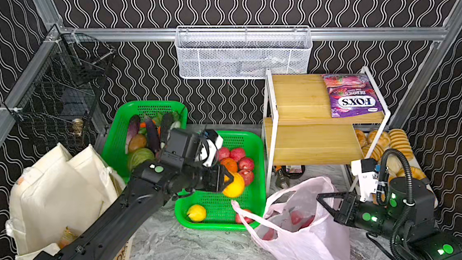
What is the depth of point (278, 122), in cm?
77.6
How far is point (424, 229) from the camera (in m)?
0.53
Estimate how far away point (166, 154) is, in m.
0.62
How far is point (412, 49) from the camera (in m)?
1.01
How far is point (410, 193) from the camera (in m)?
0.49
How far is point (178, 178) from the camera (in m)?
0.58
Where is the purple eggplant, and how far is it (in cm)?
(134, 127), 117.5 cm
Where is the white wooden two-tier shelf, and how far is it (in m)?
(309, 121), 0.790 m
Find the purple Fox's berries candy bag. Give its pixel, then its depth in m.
(350, 95), 0.798 m
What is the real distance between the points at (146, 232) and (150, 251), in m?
0.07
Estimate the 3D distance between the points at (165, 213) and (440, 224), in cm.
89.6
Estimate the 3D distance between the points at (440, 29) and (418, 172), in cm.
45.7
